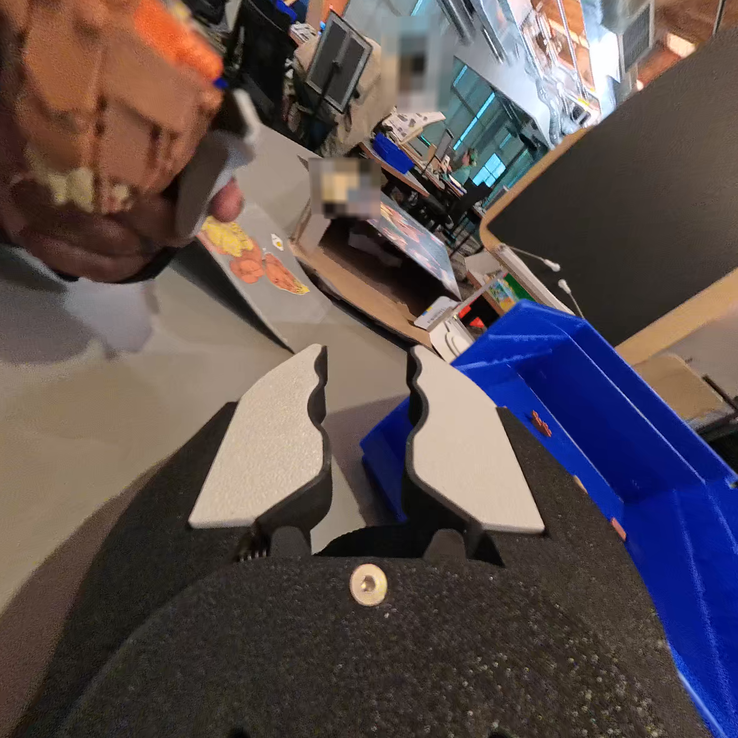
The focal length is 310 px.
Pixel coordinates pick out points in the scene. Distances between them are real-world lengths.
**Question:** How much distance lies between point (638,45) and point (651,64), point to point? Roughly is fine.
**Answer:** approx. 142 cm

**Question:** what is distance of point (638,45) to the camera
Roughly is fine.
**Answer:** approx. 309 cm

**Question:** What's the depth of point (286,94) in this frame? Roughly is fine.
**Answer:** approx. 186 cm

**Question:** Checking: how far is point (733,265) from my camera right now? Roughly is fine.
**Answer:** approx. 41 cm

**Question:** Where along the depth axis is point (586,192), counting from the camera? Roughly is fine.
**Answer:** approx. 48 cm

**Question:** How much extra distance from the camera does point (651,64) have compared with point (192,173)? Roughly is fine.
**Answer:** approx. 381 cm

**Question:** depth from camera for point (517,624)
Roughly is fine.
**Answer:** approx. 5 cm

